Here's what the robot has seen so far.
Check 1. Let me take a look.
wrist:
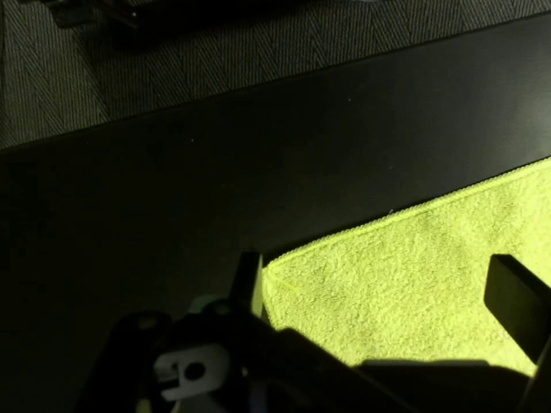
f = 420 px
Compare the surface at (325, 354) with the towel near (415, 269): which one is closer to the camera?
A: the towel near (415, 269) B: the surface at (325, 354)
B
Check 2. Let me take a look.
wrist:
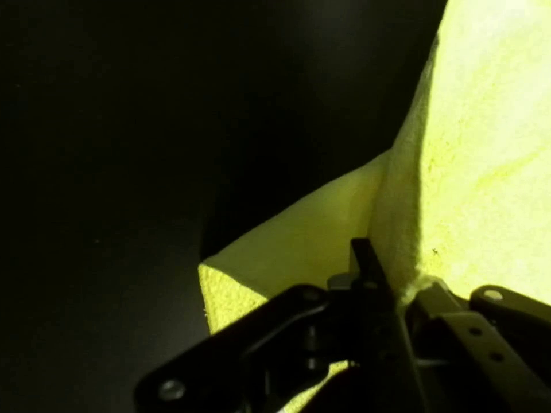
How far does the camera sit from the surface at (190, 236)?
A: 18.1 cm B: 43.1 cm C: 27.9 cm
C
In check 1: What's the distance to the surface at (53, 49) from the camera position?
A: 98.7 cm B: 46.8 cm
A
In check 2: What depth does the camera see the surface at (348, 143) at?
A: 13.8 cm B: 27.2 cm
B
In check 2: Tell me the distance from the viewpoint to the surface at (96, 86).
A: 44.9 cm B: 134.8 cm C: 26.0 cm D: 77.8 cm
C
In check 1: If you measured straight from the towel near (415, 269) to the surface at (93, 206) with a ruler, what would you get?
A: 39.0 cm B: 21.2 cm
B
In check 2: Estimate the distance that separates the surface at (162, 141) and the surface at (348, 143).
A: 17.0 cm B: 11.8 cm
B
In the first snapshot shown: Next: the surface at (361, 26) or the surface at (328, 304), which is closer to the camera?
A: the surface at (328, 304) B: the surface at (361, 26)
A
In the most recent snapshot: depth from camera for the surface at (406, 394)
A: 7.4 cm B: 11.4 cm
A
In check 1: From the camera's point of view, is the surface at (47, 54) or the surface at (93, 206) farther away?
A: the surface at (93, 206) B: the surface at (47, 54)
B
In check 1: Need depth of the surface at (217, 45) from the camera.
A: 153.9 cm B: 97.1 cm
B
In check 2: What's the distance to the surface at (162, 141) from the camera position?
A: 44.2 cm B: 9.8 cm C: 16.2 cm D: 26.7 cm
D
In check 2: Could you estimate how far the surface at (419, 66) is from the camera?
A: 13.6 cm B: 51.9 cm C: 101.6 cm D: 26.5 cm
D
